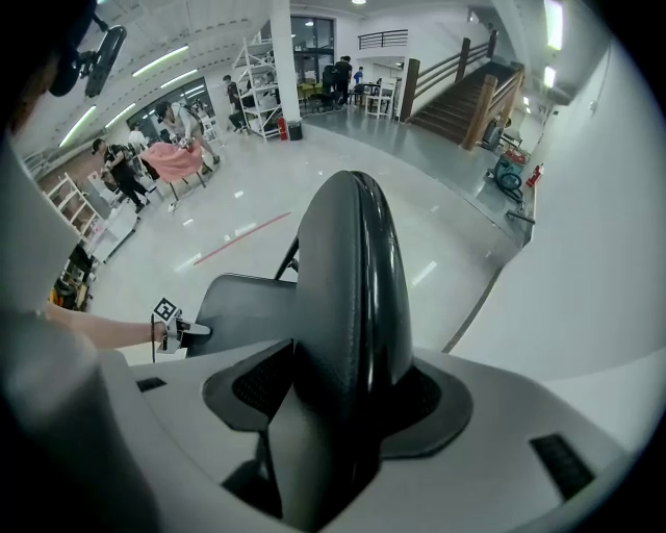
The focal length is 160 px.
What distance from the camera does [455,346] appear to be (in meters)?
0.63

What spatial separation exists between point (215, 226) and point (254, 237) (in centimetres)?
51.2

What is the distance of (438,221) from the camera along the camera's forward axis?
3.971ft

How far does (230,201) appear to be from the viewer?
1442mm

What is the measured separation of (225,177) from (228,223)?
113.5 centimetres

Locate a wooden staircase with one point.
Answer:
[459, 100]

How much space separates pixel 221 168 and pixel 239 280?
2.69 metres

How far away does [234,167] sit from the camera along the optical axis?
194.4 centimetres

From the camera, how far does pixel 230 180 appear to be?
1.70m

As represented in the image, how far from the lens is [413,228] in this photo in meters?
1.17

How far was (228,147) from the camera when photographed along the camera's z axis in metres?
2.65

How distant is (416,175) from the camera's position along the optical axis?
47.17 inches

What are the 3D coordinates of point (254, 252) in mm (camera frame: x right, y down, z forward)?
(-592, -87, 1071)

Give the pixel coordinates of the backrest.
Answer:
(354, 280)

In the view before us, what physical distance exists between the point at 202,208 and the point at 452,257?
248.4 centimetres

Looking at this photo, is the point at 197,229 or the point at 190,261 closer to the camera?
the point at 190,261

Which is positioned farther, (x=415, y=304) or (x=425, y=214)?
(x=425, y=214)

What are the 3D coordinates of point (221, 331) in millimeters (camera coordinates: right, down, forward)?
(-353, 207, 401)

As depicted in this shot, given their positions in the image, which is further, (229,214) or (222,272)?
(229,214)
